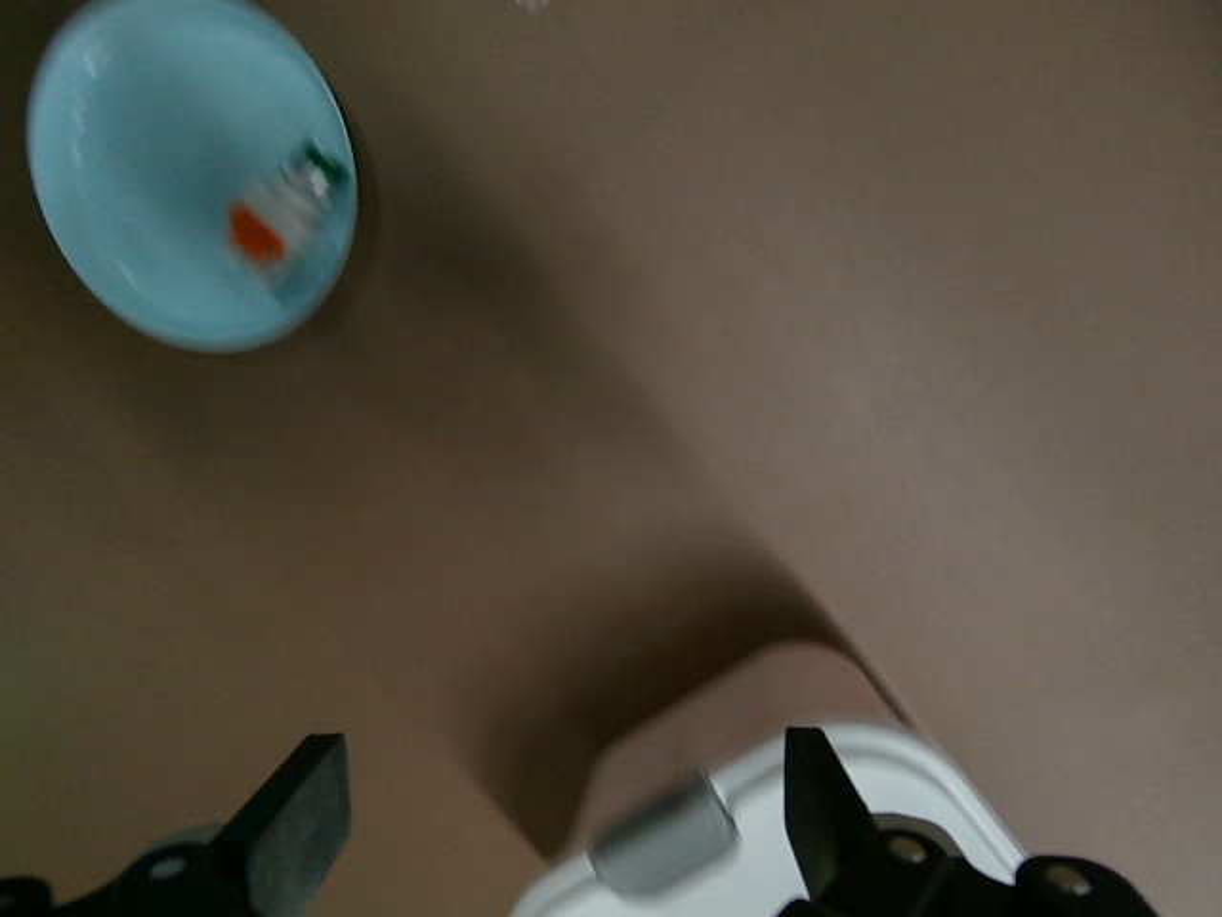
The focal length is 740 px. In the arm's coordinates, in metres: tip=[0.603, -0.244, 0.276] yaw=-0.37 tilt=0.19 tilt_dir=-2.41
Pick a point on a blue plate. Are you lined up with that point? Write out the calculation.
Blue plate: at (167, 104)
Spot straight below the gripper: (641, 447)
Gap right in the picture ≈ -0.264 m
Gap up in the picture ≈ 0.198 m
Picture right, in the arm's axes = (cos(yaw), sin(yaw)) = (cos(-0.37), sin(-0.37)) = (0.932, -0.362)
Picture up, in the arm's axes = (-sin(yaw), cos(yaw)) = (0.362, 0.932)
Move = gap right × picture right + gap up × picture up = -0.264 × (0.932, -0.362) + 0.198 × (0.362, 0.932) = (-0.174, 0.280) m
Target = tip + move = (0.603, -0.244) + (-0.174, 0.280) = (0.429, 0.036) m
Length of the move = √((-0.174)² + 0.280²) = 0.330 m
Lined up (within 0.02 m)? 0.330 ≥ 0.02, so no
